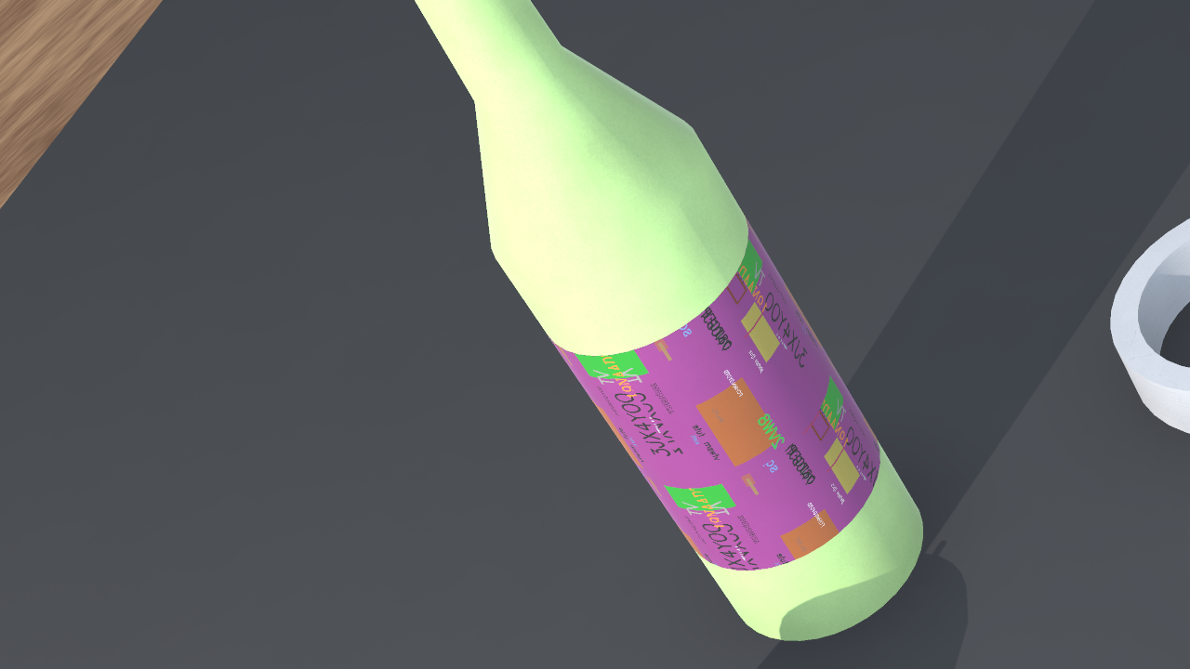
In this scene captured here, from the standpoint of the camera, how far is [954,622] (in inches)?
33.74

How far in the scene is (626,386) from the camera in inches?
31.84

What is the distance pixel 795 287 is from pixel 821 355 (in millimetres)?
187

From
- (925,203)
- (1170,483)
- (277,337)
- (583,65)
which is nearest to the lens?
(583,65)

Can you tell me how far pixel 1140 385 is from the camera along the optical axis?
87.2 cm

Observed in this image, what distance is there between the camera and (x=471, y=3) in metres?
0.739

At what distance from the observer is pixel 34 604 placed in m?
1.127

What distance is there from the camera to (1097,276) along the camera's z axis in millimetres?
947

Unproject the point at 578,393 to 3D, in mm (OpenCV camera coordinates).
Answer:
(-7, 25, 1048)

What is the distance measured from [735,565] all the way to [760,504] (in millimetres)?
35

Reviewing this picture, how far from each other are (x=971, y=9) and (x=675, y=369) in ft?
1.231

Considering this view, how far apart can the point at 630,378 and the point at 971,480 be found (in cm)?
16.2

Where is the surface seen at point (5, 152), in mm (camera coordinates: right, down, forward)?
(-706, -218, 2988)

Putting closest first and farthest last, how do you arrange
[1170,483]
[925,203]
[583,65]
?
[583,65] → [1170,483] → [925,203]

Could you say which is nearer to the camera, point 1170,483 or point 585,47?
point 1170,483

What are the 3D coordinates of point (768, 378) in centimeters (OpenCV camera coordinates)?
(5.7, 1.4, 81.6)

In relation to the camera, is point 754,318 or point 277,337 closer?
point 754,318

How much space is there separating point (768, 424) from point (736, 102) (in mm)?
352

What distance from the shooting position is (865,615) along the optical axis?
877 millimetres

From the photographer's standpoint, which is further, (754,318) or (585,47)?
(585,47)

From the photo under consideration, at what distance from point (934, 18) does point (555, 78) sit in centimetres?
39.9

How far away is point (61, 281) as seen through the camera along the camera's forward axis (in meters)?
1.330

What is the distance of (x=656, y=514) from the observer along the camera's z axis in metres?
0.970
